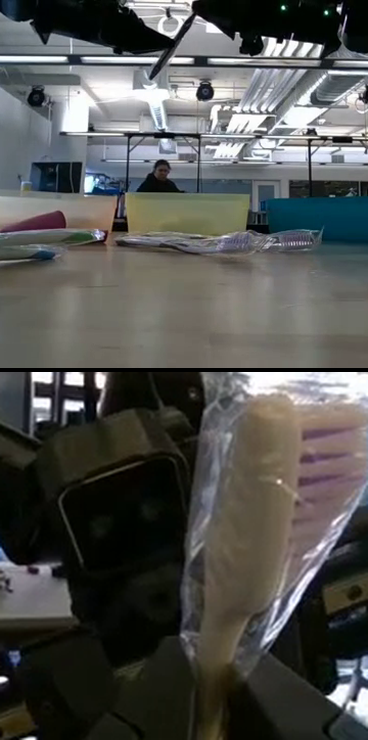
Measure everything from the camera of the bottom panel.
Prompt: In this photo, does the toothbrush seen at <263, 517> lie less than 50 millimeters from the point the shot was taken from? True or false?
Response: false

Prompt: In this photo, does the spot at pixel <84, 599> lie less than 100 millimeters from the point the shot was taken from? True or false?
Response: false

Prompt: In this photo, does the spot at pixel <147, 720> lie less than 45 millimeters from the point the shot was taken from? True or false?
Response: false

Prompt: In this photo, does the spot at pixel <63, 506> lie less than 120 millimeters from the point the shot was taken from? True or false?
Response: false

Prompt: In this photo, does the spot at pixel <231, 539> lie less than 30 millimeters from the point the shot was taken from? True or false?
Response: false

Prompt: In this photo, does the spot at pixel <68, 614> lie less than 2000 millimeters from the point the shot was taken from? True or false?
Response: true

